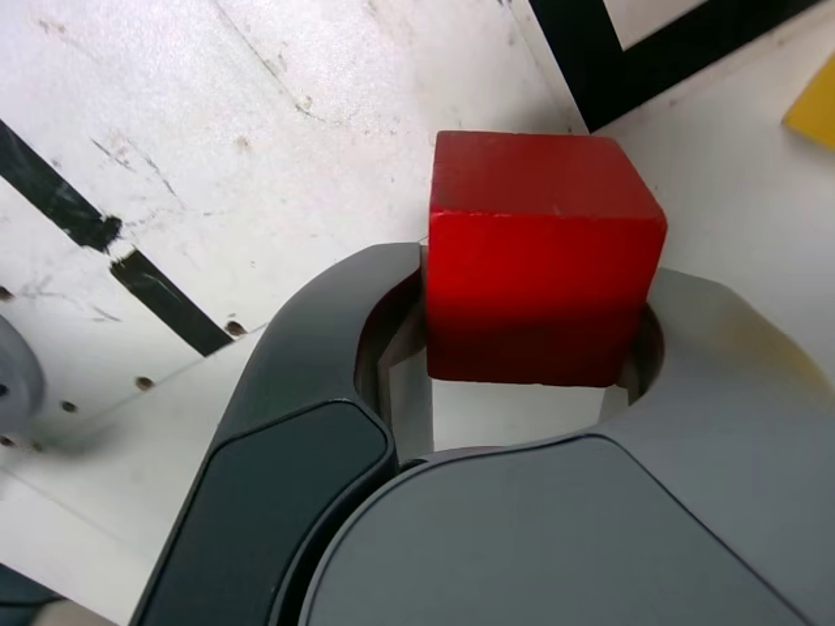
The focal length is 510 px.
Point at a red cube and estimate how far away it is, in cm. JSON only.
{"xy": [542, 248], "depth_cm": 8.6}
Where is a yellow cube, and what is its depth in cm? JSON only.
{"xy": [814, 104], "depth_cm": 15.2}
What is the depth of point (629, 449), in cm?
6.2
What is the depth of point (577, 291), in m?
0.090
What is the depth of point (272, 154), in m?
0.178
